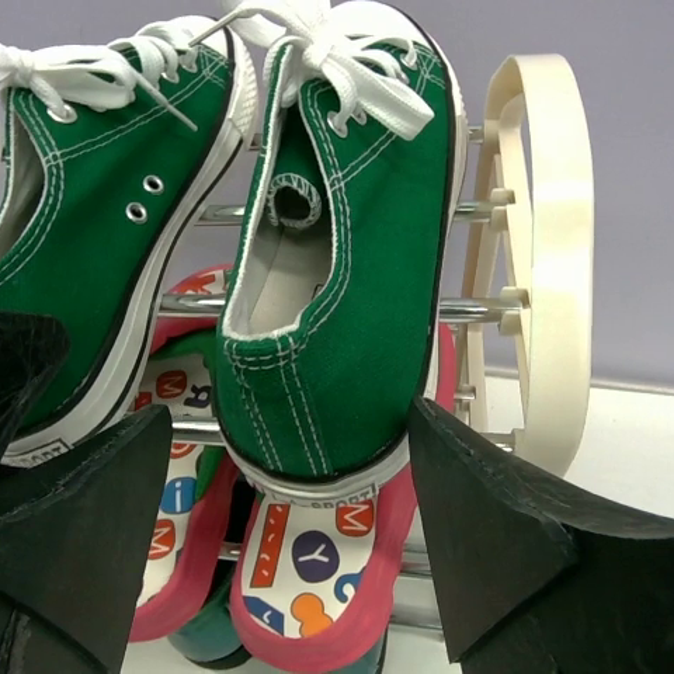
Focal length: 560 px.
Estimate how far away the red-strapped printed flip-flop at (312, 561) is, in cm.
28.5
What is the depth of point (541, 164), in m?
0.156
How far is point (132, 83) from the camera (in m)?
0.202
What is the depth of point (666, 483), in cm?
50.2
